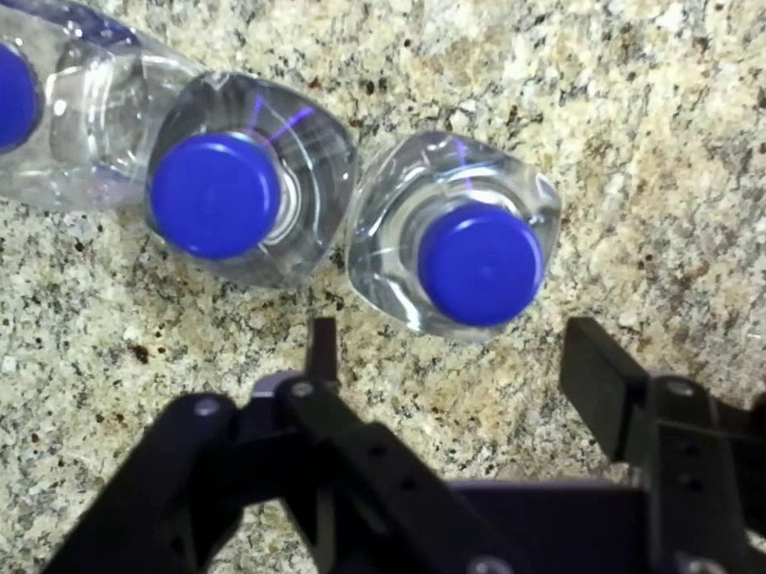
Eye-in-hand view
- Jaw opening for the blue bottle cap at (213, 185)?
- 3.0 cm
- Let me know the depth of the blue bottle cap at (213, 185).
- 14.0 cm
